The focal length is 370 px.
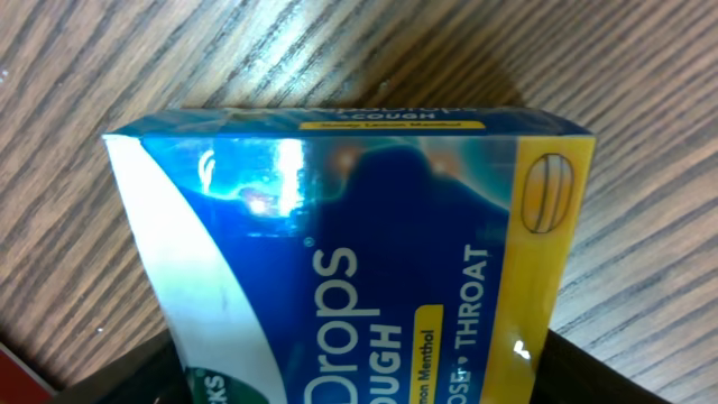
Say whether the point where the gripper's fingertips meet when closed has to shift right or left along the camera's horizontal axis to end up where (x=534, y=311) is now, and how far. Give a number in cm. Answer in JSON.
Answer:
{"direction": "right", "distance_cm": 3.2}

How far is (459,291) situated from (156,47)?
0.080 m

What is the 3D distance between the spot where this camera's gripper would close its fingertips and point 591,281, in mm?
66

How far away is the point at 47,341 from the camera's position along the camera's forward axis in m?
0.115

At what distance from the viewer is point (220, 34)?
78 millimetres

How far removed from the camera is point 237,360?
0.069 m

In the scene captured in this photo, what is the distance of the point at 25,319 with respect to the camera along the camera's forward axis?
0.111 m

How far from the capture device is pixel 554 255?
0.201ft

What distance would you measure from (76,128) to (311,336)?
7.6 centimetres

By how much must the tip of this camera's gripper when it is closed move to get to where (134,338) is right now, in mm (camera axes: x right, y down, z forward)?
(-69, 8, 18)

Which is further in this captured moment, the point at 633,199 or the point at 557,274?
the point at 633,199

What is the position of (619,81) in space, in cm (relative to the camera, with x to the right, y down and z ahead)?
(5.8, -2.6, 7.8)

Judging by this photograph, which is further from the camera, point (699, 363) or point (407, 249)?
point (699, 363)

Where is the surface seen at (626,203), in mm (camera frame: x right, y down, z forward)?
(67, 1, 89)

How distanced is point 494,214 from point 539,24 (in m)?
0.045

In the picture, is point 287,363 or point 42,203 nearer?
point 287,363

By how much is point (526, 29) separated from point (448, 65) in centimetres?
1.7

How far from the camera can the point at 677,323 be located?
0.338 ft

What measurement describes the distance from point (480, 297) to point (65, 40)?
0.101 m

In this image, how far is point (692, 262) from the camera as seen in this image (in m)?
0.095

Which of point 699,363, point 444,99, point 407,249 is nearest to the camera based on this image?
point 407,249

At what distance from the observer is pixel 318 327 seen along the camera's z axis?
65 mm

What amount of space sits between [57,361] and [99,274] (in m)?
0.042

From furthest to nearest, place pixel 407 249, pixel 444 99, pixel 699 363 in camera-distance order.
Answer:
pixel 699 363 → pixel 444 99 → pixel 407 249

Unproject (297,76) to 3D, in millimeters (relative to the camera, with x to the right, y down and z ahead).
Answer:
(-13, -27, 80)

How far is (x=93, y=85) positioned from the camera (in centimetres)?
8.3

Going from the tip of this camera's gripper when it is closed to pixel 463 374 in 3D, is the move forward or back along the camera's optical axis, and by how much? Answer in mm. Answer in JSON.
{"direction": "back", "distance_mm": 25}
